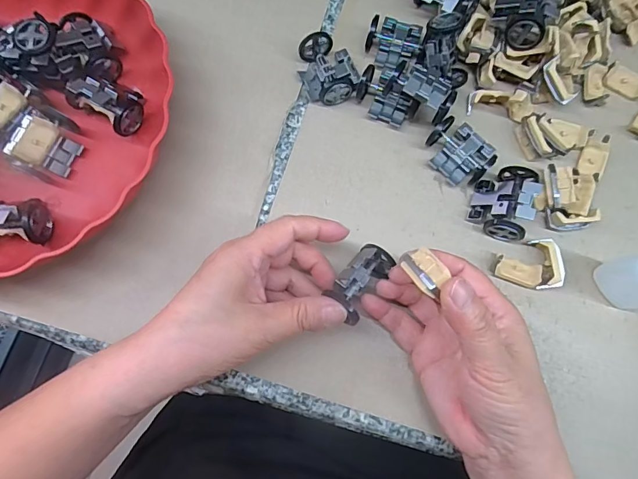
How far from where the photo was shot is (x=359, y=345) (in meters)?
0.29

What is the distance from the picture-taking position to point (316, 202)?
0.32 m

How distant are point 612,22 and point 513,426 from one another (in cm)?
33.4

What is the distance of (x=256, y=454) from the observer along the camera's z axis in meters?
0.35

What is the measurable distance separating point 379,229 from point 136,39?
0.779 feet

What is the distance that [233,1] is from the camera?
362 millimetres

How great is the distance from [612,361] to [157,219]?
33.6cm

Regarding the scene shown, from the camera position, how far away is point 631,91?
34.3 cm

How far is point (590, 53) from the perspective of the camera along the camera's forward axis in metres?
0.34

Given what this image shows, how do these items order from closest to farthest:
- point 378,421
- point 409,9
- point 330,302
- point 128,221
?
point 330,302 → point 378,421 → point 128,221 → point 409,9

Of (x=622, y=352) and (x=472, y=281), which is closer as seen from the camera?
(x=472, y=281)

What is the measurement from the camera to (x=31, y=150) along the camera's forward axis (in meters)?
0.30

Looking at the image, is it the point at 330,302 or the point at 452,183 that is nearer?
the point at 330,302

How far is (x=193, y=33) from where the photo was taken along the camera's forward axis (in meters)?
0.35

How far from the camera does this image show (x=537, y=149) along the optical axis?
0.32 m

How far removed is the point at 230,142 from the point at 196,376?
0.18 meters

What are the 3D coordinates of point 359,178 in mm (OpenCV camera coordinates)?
(31, -46, 323)

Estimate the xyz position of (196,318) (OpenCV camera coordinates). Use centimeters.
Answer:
(-6.5, 4.2, 22.2)

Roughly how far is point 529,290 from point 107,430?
282 mm

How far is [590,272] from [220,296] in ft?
0.86

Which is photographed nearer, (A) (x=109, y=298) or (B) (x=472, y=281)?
(B) (x=472, y=281)

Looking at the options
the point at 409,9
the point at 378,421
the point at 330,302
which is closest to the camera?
the point at 330,302

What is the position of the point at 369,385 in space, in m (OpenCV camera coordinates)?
(0.034, 0.098, 0.284)
